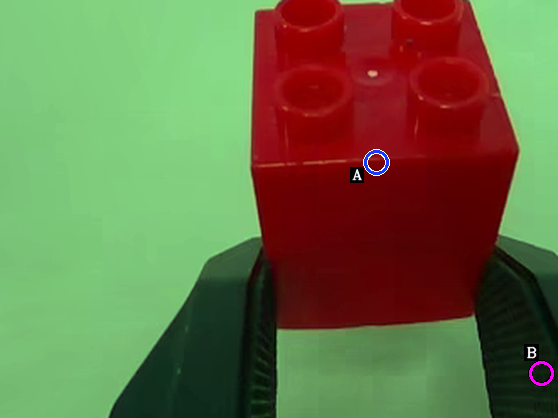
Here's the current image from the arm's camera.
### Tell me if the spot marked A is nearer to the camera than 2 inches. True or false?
false

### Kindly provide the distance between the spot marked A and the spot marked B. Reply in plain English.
Close to 1.1 inches.

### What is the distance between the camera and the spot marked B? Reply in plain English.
It's 2.7 inches away.

